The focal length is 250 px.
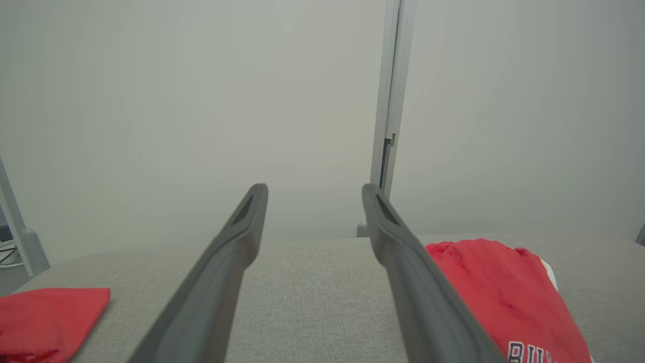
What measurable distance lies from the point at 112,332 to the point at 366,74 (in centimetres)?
64.4

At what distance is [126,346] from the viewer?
236mm

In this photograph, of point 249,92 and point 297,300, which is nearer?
point 297,300

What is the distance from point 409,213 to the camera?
75.4cm

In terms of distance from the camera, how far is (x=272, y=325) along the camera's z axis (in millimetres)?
262

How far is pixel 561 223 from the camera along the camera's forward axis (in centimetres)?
82.7

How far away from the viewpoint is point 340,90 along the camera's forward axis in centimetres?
61.6

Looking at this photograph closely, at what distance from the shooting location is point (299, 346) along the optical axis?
0.241m

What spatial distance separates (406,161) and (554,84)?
1.520 feet

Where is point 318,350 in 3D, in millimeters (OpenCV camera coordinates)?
(-4, 171, 237)

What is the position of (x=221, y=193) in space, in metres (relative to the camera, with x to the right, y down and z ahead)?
(-0.275, 0.050, 0.672)

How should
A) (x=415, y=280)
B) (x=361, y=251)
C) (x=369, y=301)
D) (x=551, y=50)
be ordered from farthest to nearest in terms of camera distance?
(x=551, y=50), (x=361, y=251), (x=369, y=301), (x=415, y=280)

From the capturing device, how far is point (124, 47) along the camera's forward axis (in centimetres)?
53.5

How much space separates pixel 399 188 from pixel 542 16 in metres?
0.575

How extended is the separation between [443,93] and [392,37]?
19.7 centimetres

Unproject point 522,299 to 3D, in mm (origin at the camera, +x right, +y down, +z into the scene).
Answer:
(189, 118, 226)

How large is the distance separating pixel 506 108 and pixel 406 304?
809mm

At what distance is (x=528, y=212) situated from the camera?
796mm

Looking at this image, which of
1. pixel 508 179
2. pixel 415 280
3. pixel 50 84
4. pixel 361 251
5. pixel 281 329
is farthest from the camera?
pixel 508 179

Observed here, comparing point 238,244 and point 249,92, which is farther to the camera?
point 249,92

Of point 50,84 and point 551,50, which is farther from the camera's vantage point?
point 551,50

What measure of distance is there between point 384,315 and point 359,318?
3.0 cm

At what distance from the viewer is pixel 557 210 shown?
31.80 inches
